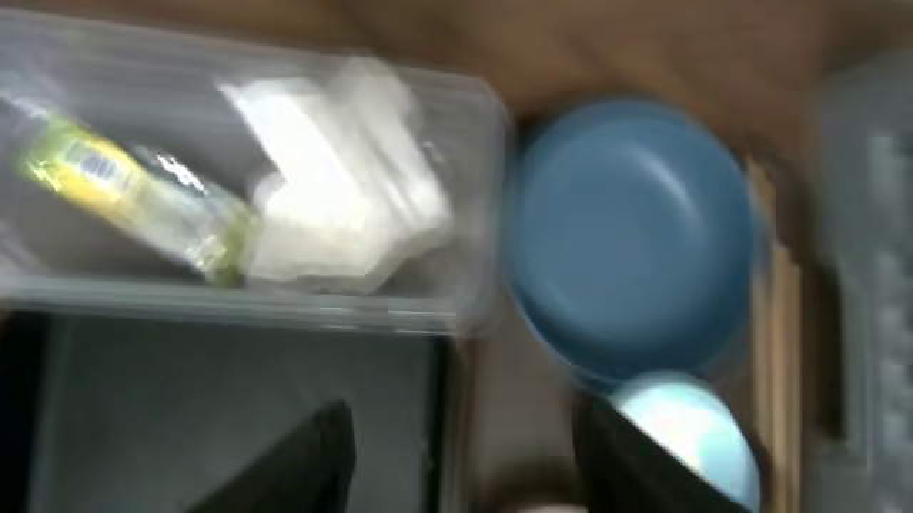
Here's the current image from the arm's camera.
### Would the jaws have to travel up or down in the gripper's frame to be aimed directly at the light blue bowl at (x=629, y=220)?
down

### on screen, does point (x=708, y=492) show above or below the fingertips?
below

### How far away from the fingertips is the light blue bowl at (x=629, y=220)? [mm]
319

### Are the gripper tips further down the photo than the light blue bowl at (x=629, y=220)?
yes

